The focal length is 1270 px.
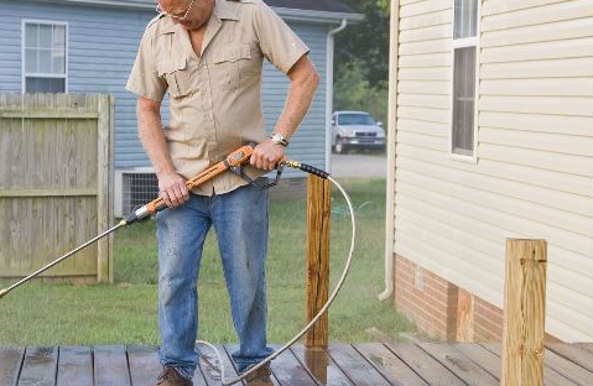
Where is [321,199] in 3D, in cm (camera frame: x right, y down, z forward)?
(12, 3, 609)

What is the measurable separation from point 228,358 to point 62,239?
265 inches

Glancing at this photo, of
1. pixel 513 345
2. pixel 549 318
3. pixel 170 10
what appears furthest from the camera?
pixel 549 318

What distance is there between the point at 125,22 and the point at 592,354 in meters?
14.5

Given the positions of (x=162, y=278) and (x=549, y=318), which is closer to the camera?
(x=162, y=278)

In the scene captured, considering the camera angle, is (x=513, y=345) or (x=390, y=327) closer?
(x=513, y=345)

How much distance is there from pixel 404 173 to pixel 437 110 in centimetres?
126

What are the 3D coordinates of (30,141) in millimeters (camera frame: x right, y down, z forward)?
(-2644, -511, 12575)

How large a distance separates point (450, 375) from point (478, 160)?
393 cm

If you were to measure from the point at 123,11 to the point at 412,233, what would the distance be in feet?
30.7

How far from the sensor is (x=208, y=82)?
199 inches

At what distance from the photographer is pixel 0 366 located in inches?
232

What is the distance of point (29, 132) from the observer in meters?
12.6

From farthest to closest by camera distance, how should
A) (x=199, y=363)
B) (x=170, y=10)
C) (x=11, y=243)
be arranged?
(x=11, y=243) → (x=199, y=363) → (x=170, y=10)

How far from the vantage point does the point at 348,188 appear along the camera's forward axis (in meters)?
25.5

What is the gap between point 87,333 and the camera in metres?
9.74

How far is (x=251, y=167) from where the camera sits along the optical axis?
5.05 metres

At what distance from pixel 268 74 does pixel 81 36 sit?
14.2ft

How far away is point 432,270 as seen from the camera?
10805 mm

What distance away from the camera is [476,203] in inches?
377

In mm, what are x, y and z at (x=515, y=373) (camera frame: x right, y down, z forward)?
(565, 465, 3284)

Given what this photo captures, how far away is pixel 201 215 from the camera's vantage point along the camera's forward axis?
5.17m

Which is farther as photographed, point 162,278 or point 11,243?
point 11,243
